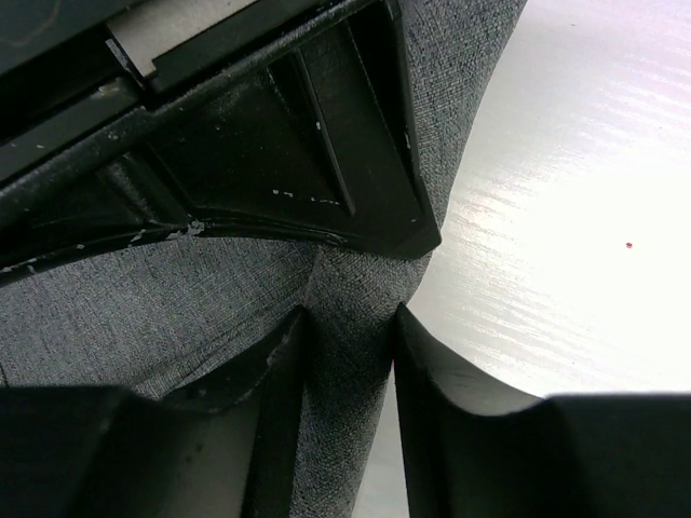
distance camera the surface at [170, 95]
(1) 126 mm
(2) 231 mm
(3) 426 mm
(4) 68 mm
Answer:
4
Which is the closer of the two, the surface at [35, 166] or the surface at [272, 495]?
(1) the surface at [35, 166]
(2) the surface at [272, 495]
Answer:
1
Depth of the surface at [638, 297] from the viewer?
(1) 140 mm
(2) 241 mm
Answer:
1
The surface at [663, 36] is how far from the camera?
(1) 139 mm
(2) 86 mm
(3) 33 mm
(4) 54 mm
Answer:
1
